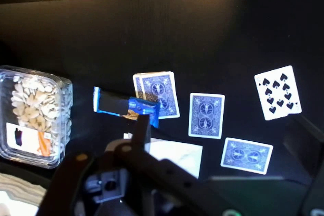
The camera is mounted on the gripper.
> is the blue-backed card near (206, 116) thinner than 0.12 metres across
yep
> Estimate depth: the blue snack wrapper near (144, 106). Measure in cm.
47.9 centimetres
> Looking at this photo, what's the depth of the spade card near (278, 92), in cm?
44.8 centimetres
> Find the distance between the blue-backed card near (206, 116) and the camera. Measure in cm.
48.2 centimetres
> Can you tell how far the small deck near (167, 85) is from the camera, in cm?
47.1 centimetres
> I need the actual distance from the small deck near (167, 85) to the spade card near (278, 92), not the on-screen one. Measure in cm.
20.1 centimetres
